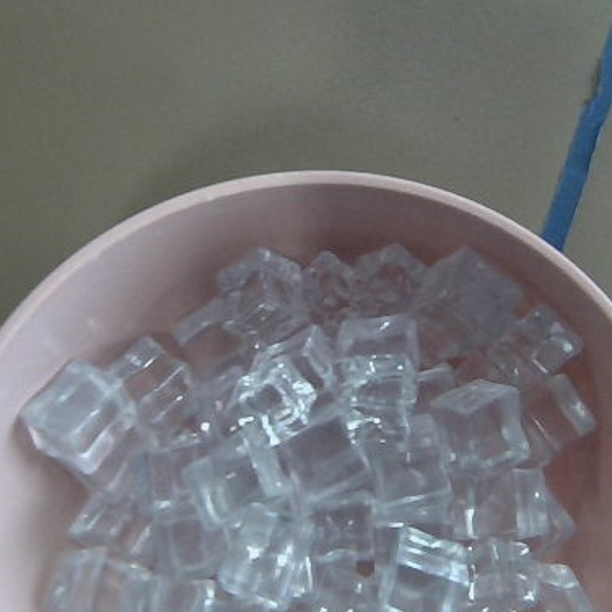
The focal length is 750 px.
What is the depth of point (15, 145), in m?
0.282
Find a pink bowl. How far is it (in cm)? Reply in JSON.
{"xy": [2, 503], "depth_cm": 21.5}
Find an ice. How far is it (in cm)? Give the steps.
Pixel: (477, 414)
Opposite edges: (468, 383), (498, 472)
Apparent size = √((498 − 468)² + (472 − 383)²) = 94 px
Actual size ≈ 3.0 cm
Depth = focal length × actual size / apparent size = 750 × 3.0 / 94 = 23.9 cm
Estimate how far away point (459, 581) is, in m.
0.234
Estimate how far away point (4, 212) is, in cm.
28.2
